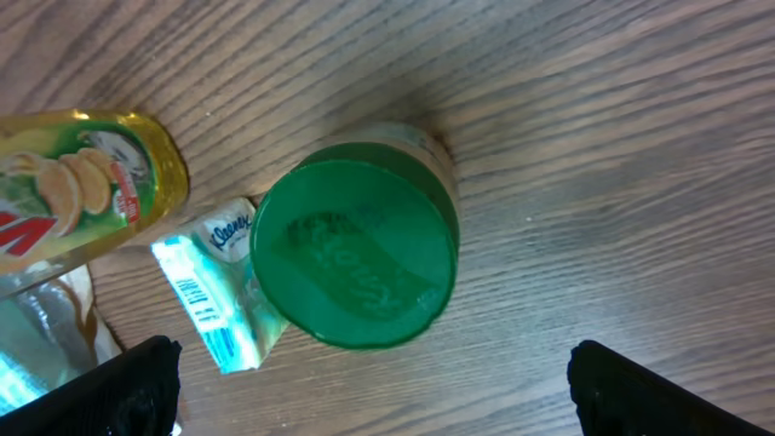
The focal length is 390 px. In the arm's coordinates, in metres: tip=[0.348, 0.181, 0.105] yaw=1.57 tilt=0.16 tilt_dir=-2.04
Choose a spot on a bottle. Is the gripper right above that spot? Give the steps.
Bottle: pixel (95, 181)
Where the gripper would land: (398, 295)
Error right in the picture ≈ -0.131 m
Error up in the picture ≈ 0.023 m
Picture right, in the arm's axes = (cos(yaw), sin(yaw)) = (cos(1.57), sin(1.57)) = (0.001, 1.000)
Picture up, in the arm's axes = (-sin(yaw), cos(yaw)) = (-1.000, 0.001)
Move = error right × picture right + error up × picture up = -0.131 × (0.001, 1.000) + 0.023 × (-1.000, 0.001) = (-0.023, -0.131) m
New position = tip + move = (0.348, 0.181) + (-0.023, -0.131) = (0.325, 0.050) m
Distance to move = √((-0.023)² + (-0.131)²) = 0.133 m
Lined up (within 0.02 m)? 0.133 ≥ 0.02, so no
